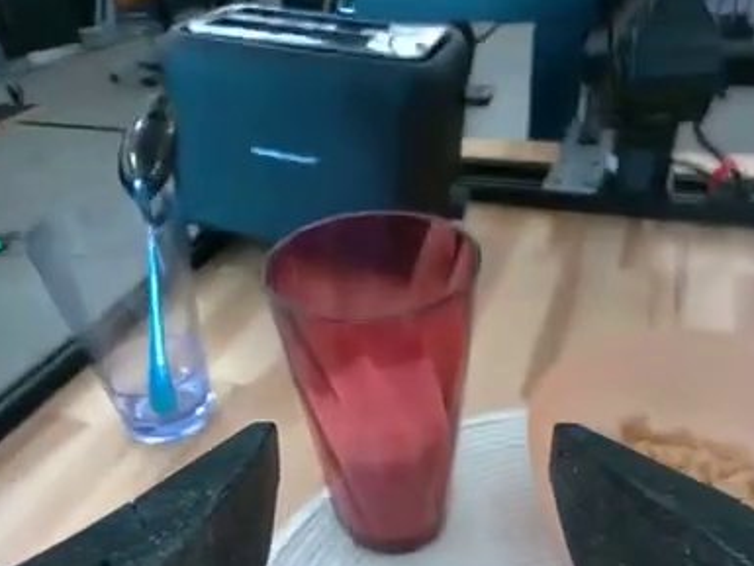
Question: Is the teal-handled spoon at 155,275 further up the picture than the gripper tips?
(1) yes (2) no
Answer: 1

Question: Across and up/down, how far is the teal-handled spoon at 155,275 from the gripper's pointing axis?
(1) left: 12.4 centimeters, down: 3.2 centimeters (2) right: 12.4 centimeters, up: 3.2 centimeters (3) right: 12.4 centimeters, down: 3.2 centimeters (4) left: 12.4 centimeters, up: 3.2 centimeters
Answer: 1

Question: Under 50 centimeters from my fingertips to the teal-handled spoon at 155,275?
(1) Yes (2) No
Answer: 1

